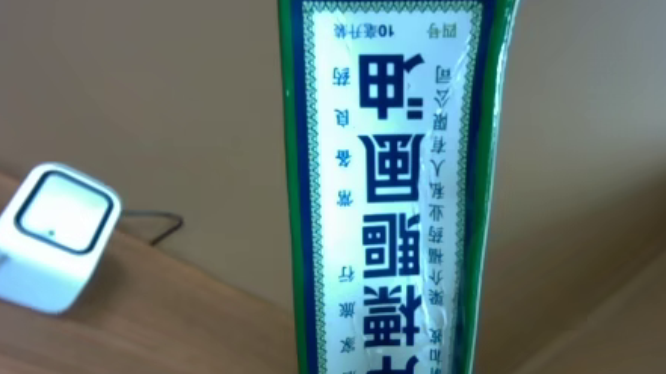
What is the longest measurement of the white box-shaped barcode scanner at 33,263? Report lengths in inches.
5.5 in
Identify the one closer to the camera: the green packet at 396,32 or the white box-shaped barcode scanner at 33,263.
the green packet
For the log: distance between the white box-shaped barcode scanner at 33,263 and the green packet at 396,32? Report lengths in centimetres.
51.1 cm
